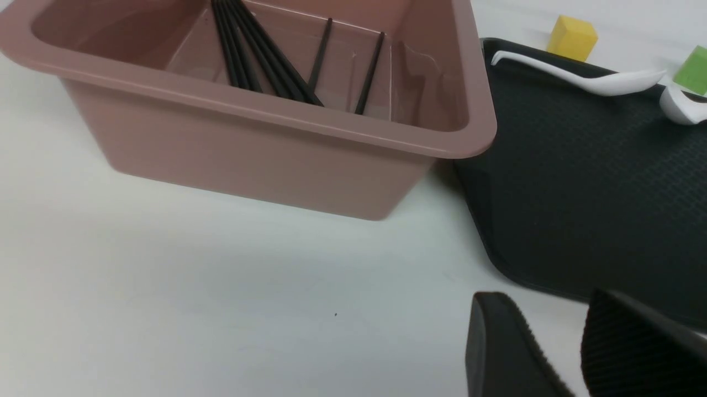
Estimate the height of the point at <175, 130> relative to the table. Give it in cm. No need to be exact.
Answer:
Around 5cm
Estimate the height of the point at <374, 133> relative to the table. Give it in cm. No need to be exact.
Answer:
Around 8cm
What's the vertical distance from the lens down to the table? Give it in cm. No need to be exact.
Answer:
Around 21cm
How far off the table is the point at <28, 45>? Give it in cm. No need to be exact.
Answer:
Around 9cm
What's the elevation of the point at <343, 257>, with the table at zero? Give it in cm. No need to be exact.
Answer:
Around 0cm
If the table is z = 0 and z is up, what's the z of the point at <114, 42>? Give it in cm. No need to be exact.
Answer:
Around 5cm
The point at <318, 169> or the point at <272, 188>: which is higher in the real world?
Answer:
The point at <318, 169>
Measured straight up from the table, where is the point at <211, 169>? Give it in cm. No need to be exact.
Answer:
Around 2cm
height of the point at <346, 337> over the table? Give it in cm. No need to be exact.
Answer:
Around 0cm
